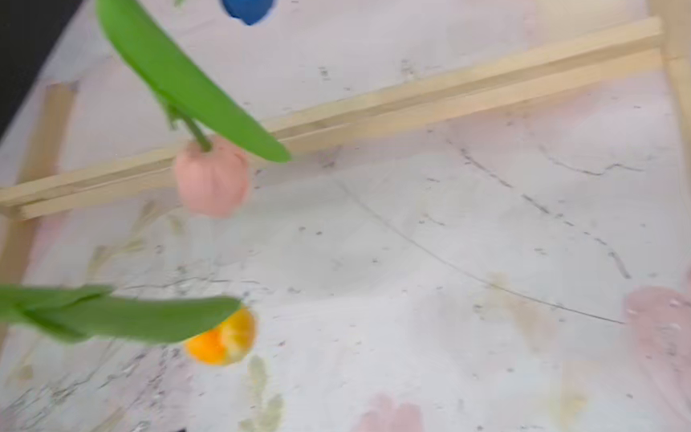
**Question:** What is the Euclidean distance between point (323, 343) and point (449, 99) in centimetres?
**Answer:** 17.5

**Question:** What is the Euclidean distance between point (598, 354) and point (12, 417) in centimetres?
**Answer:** 46.2

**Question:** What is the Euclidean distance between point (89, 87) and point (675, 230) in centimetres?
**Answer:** 59.8

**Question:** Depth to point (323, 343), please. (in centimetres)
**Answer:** 38.0

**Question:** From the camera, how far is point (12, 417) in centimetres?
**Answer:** 50.7

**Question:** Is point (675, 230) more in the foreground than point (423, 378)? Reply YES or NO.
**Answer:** YES

